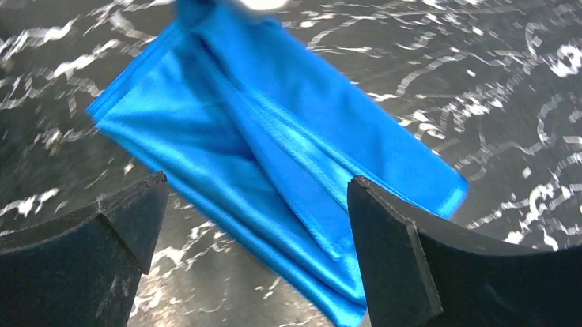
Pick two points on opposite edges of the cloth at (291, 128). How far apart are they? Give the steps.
Real size ~ 15.8 cm
Opposite edges: (215, 221), (338, 72)
Size in the image = sqrt((338 - 215)**2 + (221 - 72)**2) = 193 px
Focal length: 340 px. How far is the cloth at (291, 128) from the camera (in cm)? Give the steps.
Distance from the camera = focal length * real size / size in the image = 340 * 15.8 / 193 = 27.8 cm
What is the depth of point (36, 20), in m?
0.28
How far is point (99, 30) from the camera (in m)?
0.28
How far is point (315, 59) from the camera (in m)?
0.29
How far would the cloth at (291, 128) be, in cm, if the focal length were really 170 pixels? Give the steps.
Distance from the camera = focal length * real size / size in the image = 170 * 15.8 / 193 = 13.9 cm
